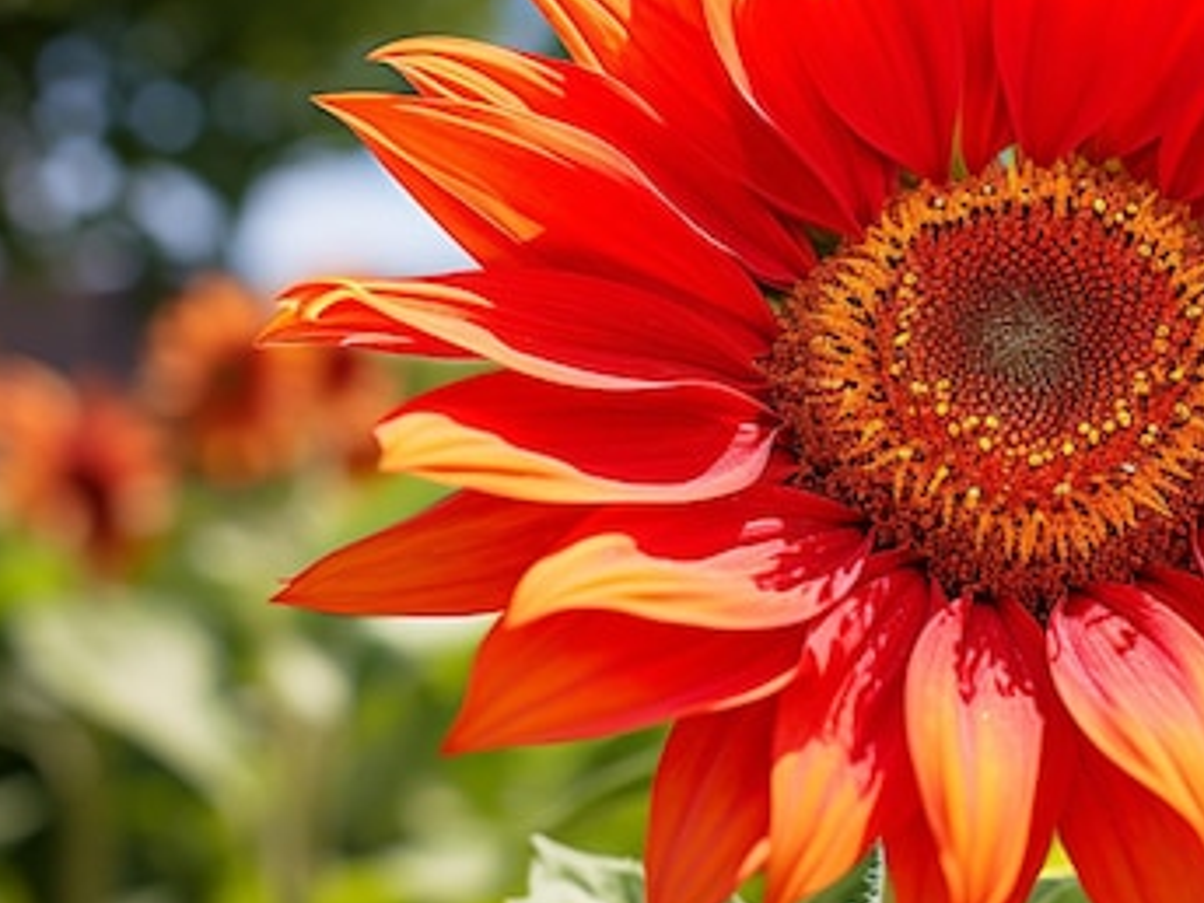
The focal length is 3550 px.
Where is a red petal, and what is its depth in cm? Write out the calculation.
Pixel: (533, 327)
Endpoints: (281, 302), (771, 344)
Apparent span = sqrt((771 - 281)**2 + (344 - 302)**2) = 492 px
Actual span ~ 5.2 cm
Distance from the camera = focal length * actual span / apparent span = 3550 * 5.2 / 492 = 37.5 cm
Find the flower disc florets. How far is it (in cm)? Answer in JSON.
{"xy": [1027, 376], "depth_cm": 42.0}
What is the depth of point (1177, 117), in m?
0.410
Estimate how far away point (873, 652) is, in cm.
37.1
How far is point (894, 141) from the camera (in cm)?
41.2
